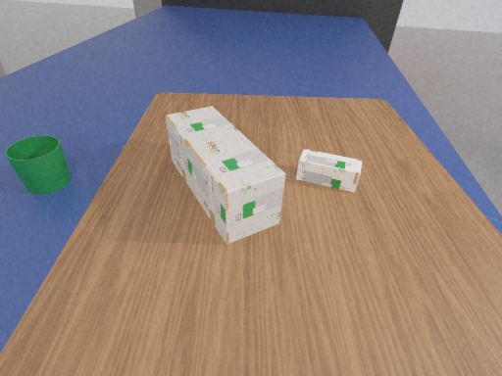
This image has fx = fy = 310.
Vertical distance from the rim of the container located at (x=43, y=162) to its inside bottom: 29 millimetres
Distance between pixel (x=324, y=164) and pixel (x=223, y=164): 99 millimetres
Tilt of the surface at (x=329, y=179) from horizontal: 90 degrees
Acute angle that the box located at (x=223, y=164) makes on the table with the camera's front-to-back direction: 31 degrees
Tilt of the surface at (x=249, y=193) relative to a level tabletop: 90 degrees
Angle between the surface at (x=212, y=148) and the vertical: 90 degrees
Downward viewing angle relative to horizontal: 39 degrees
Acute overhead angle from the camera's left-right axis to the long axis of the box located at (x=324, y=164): 19 degrees
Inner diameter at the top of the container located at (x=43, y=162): 37 millimetres
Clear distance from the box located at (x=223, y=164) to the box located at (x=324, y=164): 46 millimetres
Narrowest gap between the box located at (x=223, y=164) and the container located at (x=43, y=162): 88 millimetres
